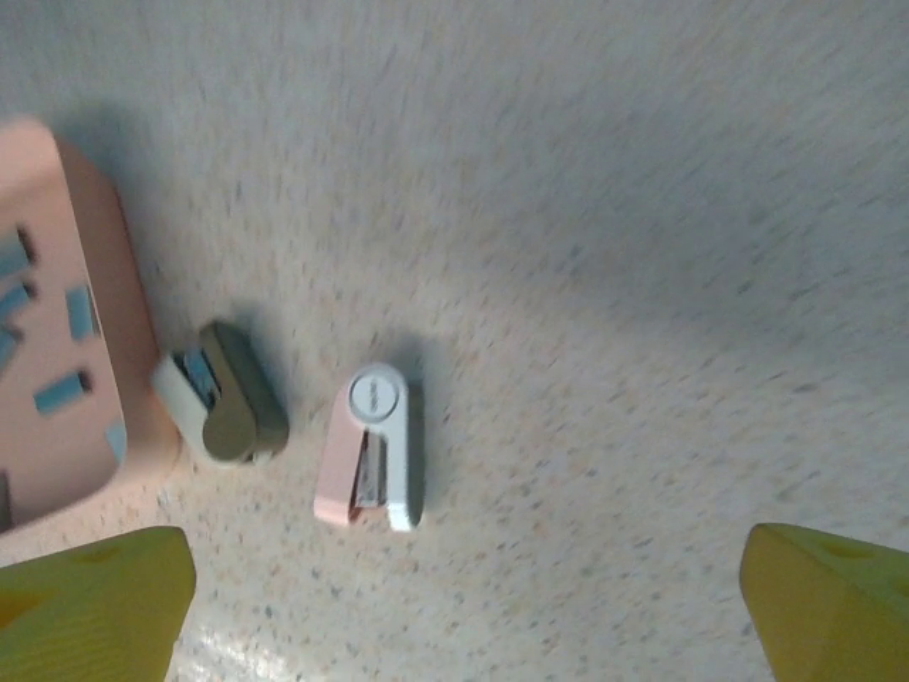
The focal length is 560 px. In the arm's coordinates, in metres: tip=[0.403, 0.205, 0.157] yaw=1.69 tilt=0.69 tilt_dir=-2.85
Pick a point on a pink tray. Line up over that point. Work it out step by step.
Pink tray: at (58, 458)
Spot straight below the gripper: (512, 504)
Gap right in the picture ≈ -0.219 m
Gap up in the picture ≈ 0.020 m
Picture right, in the arm's axes = (cos(yaw), sin(yaw)) = (cos(1.69), sin(1.69)) = (-0.119, 0.993)
Picture up, in the arm's axes = (-sin(yaw), cos(yaw)) = (-0.993, -0.119)
Move = gap right × picture right + gap up × picture up = -0.219 × (-0.119, 0.993) + 0.020 × (-0.993, -0.119) = (0.006, -0.220) m
Goal = tip + move = (0.403, 0.205) + (0.006, -0.220) = (0.409, -0.015) m
Distance to move = √(0.006² + (-0.220)²) = 0.220 m
Lined up before moving (within 0.02 m)? 0.220 ≥ 0.02, so no
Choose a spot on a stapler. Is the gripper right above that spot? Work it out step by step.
Stapler: at (374, 453)
Spot straight below the gripper: (512, 504)
Gap right in the picture ≈ -0.054 m
Gap up in the picture ≈ 0.021 m
Picture right, in the arm's axes = (cos(yaw), sin(yaw)) = (cos(1.69), sin(1.69)) = (-0.119, 0.993)
Picture up, in the arm's axes = (-sin(yaw), cos(yaw)) = (-0.993, -0.119)
Move = gap right × picture right + gap up × picture up = -0.054 × (-0.119, 0.993) + 0.021 × (-0.993, -0.119) = (-0.014, -0.056) m
Goal = tip + move = (0.403, 0.205) + (-0.014, -0.056) = (0.389, 0.149) m
Distance to move = √((-0.014)² + (-0.056)²) = 0.058 m
Lined up (within 0.02 m)? 0.058 ≥ 0.02, so no
